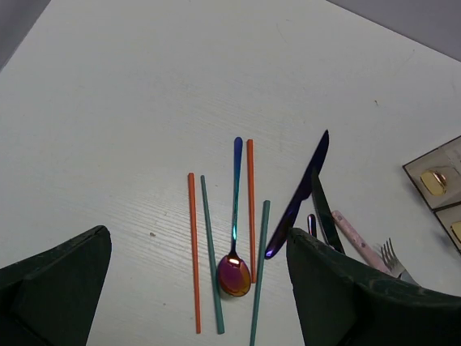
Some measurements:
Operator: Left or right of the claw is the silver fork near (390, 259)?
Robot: Right.
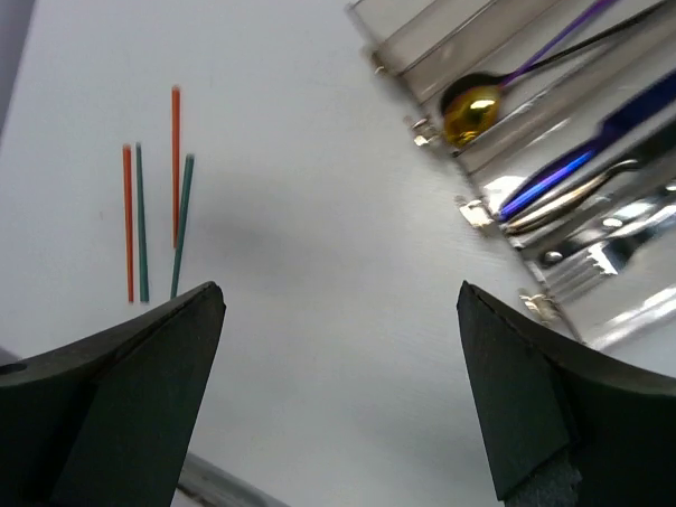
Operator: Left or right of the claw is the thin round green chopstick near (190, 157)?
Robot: Left.
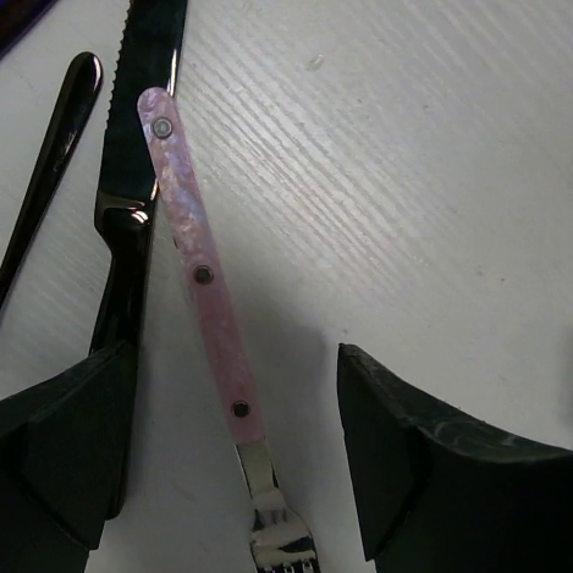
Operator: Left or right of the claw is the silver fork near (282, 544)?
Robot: Right.
